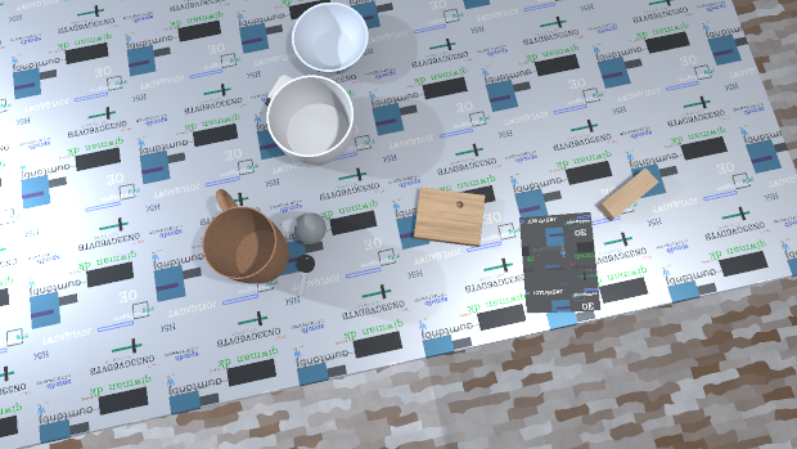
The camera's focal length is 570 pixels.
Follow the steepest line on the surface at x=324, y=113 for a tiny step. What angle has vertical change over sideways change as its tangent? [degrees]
0°
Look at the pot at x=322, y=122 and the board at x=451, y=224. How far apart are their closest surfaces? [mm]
107 mm
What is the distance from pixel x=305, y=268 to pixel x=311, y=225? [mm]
61 mm
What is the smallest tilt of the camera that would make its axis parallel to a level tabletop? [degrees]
77°
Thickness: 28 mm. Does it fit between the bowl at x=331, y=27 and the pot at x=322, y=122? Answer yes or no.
no
